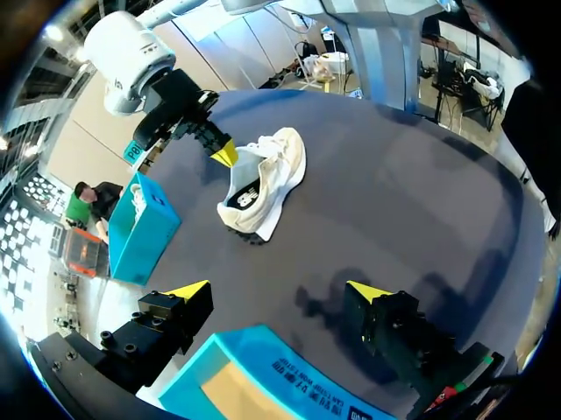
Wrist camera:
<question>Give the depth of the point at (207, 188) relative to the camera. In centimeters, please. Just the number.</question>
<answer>54.9</answer>
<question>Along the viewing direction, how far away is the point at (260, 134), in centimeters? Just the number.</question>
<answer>55.3</answer>
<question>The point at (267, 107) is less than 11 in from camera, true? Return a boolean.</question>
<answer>False</answer>
